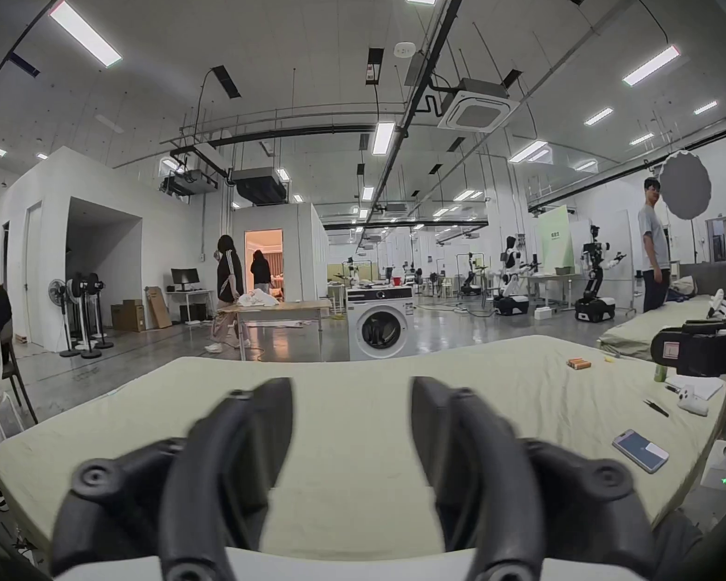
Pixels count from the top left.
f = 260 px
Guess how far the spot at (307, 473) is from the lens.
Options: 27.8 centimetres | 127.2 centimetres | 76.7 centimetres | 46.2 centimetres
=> 46.2 centimetres
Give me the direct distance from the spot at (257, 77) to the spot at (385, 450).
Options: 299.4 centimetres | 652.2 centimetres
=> 652.2 centimetres
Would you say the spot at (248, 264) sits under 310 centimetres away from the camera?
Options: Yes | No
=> No
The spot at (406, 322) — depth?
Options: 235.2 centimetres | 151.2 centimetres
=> 235.2 centimetres
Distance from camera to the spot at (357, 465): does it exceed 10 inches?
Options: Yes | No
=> Yes
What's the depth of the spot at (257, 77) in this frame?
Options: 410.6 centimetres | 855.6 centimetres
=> 410.6 centimetres
